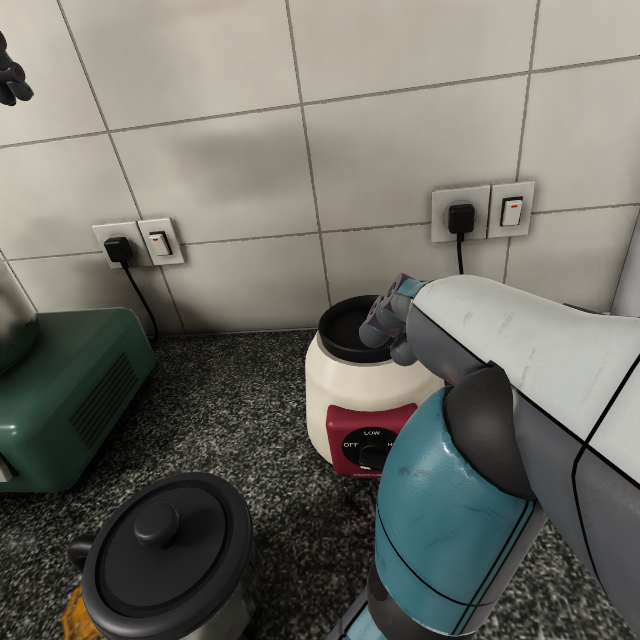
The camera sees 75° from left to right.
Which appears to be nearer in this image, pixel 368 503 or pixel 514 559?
pixel 514 559

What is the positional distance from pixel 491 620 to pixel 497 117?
58.4cm

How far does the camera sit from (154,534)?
30.6 cm

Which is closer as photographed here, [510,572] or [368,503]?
[510,572]

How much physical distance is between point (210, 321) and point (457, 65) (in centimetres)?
58.3

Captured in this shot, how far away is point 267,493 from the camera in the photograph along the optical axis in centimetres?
50.4

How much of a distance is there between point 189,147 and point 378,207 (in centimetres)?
30.3

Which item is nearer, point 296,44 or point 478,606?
point 478,606

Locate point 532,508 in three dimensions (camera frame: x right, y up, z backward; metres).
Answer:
(0.045, -0.040, -0.087)

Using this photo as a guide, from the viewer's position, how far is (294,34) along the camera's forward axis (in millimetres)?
534

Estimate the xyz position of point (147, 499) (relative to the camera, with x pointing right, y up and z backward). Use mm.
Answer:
(-155, -161, -371)

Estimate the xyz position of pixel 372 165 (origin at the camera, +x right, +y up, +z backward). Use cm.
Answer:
(7.8, 23.0, -61.4)

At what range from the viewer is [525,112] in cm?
55.7

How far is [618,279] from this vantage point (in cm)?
67.4

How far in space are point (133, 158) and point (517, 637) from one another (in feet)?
2.485

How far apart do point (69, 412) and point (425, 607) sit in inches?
21.46

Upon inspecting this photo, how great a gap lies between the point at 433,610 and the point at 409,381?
344 mm

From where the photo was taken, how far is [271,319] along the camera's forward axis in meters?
0.791

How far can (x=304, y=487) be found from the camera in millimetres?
504

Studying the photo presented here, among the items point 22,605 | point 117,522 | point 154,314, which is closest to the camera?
point 117,522

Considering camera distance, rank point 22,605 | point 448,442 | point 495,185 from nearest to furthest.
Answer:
point 448,442, point 22,605, point 495,185

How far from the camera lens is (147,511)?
0.322 m

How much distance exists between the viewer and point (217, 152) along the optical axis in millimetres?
627
